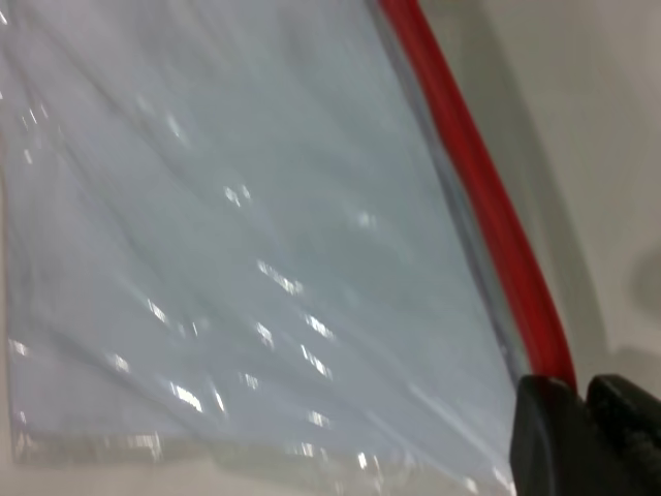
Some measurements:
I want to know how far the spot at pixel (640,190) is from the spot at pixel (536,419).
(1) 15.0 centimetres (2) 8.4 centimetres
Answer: (2) 8.4 centimetres
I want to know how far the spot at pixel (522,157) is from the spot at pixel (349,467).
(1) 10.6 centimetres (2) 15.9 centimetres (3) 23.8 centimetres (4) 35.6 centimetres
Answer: (1) 10.6 centimetres
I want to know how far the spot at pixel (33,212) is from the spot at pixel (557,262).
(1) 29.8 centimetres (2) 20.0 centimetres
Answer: (2) 20.0 centimetres
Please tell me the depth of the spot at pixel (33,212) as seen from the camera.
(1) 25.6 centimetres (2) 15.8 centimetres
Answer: (1) 25.6 centimetres
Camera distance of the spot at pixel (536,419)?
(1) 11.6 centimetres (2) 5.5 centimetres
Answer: (1) 11.6 centimetres
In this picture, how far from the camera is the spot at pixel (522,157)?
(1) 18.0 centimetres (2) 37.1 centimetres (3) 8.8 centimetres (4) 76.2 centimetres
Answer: (1) 18.0 centimetres
